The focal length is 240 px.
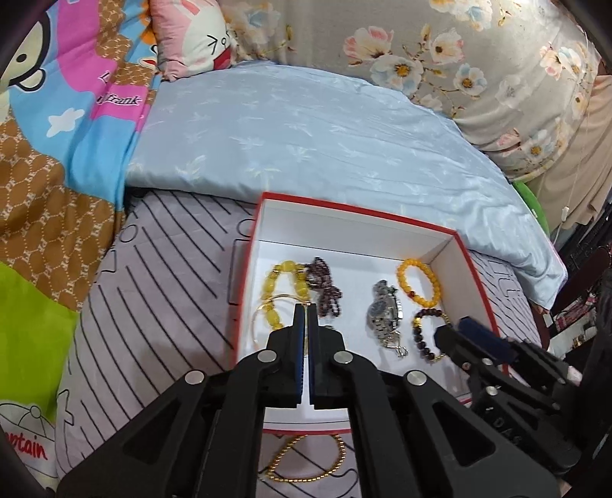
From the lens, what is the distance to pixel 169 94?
0.389 meters

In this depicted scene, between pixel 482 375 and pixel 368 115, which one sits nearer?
pixel 482 375

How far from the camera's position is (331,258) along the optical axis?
254 millimetres

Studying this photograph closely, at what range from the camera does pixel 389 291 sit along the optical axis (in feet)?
0.757

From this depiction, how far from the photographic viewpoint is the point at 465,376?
7.44 inches

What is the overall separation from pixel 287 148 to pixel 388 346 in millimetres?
281

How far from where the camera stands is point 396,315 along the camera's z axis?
219 millimetres

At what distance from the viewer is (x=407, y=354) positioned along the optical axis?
19.9 cm

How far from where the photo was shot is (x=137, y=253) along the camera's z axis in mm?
197

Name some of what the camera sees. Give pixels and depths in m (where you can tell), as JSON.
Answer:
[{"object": "striped mat", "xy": [161, 291], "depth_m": 0.181}, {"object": "gold bead chain", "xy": [306, 458]}]

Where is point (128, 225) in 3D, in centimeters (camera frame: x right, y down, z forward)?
(-20.7, -2.7, 21.6)

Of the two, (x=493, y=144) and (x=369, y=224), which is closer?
(x=369, y=224)

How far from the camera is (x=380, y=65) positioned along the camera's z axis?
70.7 cm

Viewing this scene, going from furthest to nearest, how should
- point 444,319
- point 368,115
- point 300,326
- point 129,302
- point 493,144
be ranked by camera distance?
point 493,144 → point 368,115 → point 444,319 → point 129,302 → point 300,326

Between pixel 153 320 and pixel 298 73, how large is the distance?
0.878 metres

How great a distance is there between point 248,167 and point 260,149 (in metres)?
0.047

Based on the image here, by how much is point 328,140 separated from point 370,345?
12.47 inches

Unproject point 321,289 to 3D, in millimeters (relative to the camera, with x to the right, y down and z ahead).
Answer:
(15, 38, 219)
